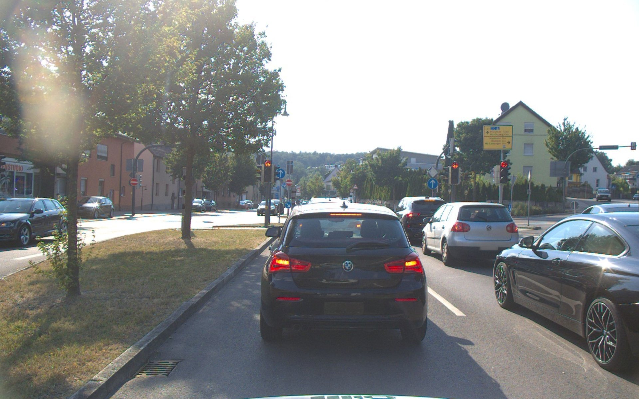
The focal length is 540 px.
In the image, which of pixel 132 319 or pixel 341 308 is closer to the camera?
pixel 341 308

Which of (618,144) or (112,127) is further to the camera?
(618,144)

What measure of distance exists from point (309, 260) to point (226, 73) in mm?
12160

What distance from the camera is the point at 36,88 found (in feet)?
20.5

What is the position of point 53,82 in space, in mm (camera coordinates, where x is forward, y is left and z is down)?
(6701, 3380, -1347)

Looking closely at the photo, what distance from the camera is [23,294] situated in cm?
757

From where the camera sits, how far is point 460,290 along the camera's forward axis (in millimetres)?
9141

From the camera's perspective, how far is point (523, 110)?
228 ft

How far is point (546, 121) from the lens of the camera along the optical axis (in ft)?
225

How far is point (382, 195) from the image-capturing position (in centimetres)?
6947

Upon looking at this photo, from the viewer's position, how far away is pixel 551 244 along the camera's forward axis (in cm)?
661

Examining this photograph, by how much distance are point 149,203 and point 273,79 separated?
48.1 m

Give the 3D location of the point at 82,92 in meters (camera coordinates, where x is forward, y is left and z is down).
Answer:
(7.05, 3.19, -1.30)

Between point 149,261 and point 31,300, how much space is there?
15.4 feet

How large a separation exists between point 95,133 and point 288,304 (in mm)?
4511

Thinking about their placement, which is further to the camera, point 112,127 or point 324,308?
point 112,127

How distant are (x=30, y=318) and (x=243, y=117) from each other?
38.0ft

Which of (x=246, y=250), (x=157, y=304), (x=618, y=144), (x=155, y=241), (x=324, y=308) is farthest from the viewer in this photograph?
(x=618, y=144)

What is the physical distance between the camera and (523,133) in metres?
69.5

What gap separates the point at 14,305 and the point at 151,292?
1719mm

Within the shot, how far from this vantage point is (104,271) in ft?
32.5

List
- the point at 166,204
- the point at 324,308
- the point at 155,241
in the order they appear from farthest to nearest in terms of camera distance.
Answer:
1. the point at 166,204
2. the point at 155,241
3. the point at 324,308

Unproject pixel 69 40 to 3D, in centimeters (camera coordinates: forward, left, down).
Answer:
(600, 285, -166)
